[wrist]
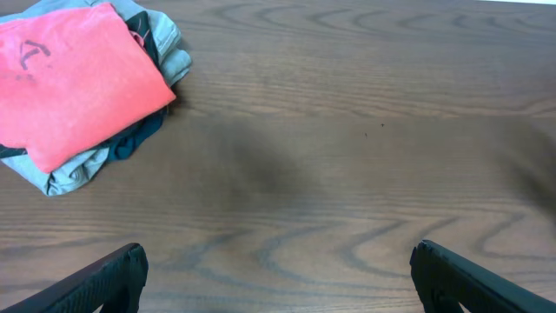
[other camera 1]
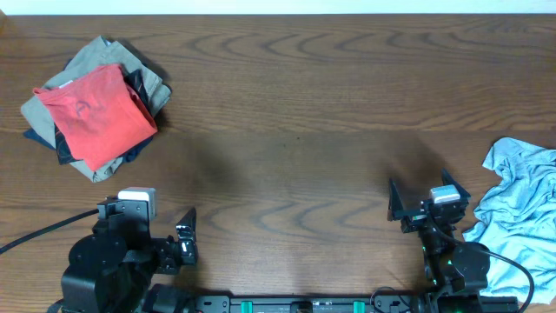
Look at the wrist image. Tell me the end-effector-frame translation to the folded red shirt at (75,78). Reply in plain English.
The TCP reaches the folded red shirt at (75,78) after a tool-frame translation of 0.228 metres left, 0.014 metres up and 0.246 metres forward.

